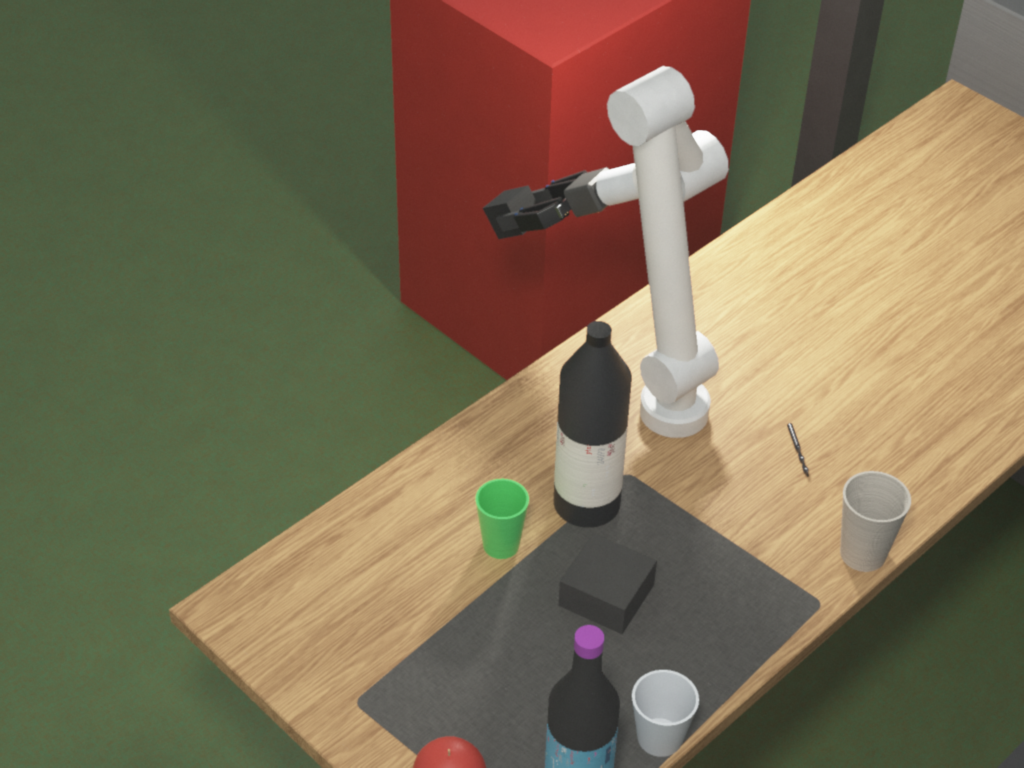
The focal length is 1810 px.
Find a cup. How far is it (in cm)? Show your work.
Position in the image: (501, 516)
Endpoints: (502, 479), (502, 558)
Apparent span = 558 - 479 = 79 px
Actual span ≈ 10.1 cm
Distance = focal length × actual span / apparent span = 1810 × 10.1 / 79 = 231.4 cm
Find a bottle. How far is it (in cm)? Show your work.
Position in the image: (583, 709)
Endpoints: (549, 695), (619, 699)
Apparent span = √((619 - 549)² + (699 - 695)²) = 70 px
Actual span ≈ 7.4 cm
Distance = focal length × actual span / apparent span = 1810 × 7.4 / 70 = 191.3 cm
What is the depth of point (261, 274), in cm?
379.6
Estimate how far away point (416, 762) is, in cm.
201.9
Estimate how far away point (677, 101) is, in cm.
218.0
